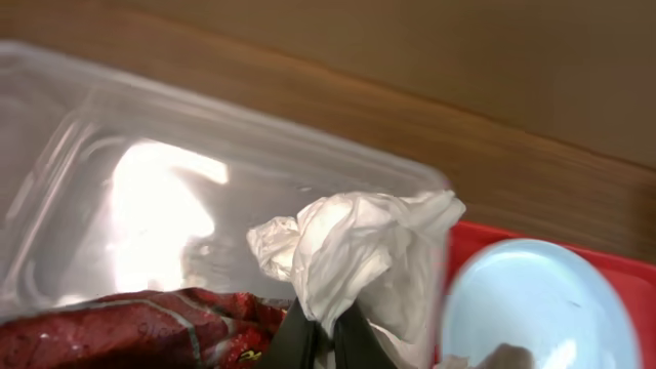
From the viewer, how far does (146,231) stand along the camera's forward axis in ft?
0.939

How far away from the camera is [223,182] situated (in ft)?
0.995

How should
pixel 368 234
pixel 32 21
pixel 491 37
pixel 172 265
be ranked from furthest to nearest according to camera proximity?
pixel 32 21 > pixel 172 265 > pixel 491 37 > pixel 368 234

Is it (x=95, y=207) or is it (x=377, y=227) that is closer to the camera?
(x=377, y=227)

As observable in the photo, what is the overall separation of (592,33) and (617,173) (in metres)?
0.209

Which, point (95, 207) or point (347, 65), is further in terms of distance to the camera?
point (347, 65)

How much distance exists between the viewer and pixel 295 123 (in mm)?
331

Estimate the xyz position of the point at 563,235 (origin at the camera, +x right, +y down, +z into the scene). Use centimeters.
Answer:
(24.0, 5.0, 33.6)

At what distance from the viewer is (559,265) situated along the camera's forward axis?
318 millimetres

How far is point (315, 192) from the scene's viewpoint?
12.27 inches

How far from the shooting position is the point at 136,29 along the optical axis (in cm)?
33.4

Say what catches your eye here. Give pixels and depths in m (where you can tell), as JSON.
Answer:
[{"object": "crumpled white tissue", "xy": [354, 251], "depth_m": 0.083}, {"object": "red-and-white wrapper", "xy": [133, 328]}]

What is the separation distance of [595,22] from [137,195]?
1.229ft

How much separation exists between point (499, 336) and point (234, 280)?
0.244m

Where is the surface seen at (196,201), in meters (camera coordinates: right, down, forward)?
(-0.118, 0.014, 0.296)

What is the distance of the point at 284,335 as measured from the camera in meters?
0.065

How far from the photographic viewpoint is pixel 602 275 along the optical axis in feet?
1.077

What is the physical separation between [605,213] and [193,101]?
0.412m
